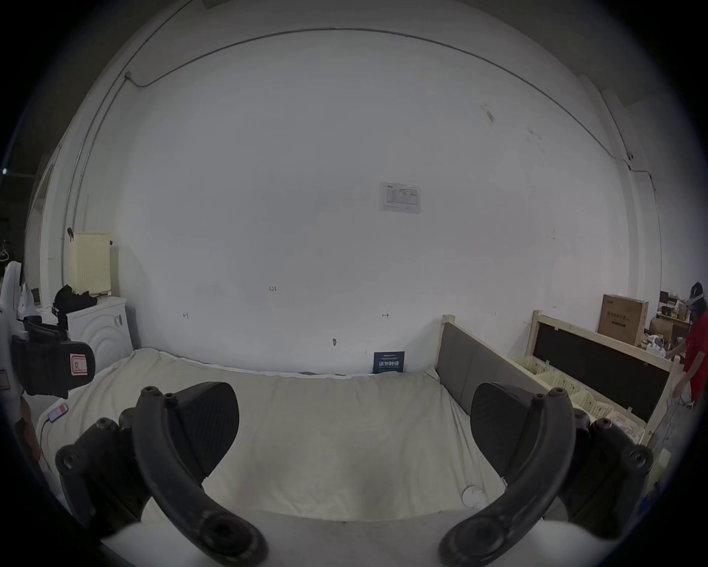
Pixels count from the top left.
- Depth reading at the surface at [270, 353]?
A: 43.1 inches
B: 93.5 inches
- A: 43.1 inches
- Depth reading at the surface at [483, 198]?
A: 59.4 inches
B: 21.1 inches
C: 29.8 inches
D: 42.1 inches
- D: 42.1 inches
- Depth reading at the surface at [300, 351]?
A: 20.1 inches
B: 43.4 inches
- B: 43.4 inches
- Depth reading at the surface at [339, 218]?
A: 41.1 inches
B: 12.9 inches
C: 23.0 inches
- A: 41.1 inches
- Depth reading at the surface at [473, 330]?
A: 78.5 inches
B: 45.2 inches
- B: 45.2 inches
